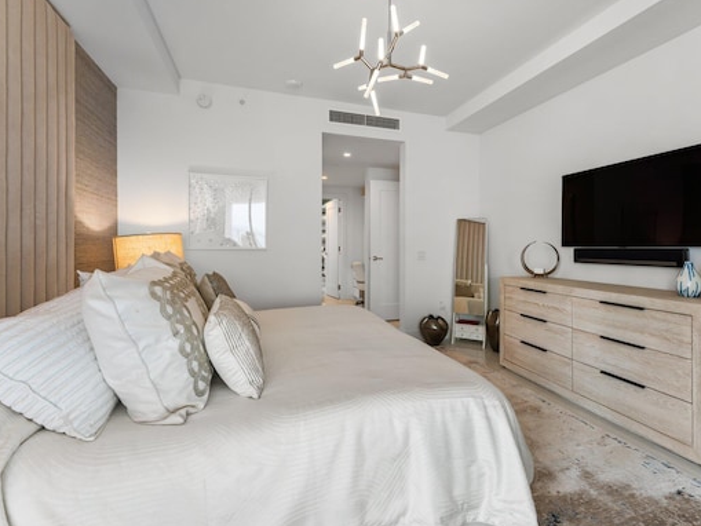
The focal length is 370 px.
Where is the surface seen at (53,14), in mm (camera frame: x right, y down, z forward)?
(-1663, -1407, 2237)

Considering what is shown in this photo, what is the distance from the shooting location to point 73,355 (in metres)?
1.15

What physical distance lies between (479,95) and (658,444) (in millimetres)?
3209

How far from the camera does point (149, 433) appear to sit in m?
1.09

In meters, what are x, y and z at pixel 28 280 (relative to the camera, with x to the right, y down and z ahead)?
(-1.56, 0.08, 1.98)

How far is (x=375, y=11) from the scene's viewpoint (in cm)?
243

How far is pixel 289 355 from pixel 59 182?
1.74 meters

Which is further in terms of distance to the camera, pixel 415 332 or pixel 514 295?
pixel 415 332

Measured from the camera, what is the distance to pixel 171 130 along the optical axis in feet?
11.7

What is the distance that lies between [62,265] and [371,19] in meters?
2.47

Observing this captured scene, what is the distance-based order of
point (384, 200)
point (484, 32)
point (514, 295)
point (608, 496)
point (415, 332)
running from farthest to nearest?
point (384, 200), point (415, 332), point (514, 295), point (484, 32), point (608, 496)

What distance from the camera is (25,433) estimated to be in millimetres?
1027

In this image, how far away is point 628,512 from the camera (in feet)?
4.92

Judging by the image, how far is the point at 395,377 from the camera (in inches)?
53.4

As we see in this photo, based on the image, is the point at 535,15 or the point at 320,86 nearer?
the point at 535,15

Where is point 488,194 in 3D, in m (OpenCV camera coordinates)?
(1.66, -0.82, 4.33)

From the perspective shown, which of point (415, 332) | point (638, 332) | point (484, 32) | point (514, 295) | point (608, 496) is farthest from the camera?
point (415, 332)

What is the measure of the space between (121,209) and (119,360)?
110 inches

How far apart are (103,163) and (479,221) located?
12.1 ft

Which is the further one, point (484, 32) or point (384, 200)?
point (384, 200)

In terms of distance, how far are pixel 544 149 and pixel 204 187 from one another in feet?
10.8

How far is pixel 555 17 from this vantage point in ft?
7.75

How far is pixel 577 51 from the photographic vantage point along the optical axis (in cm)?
251
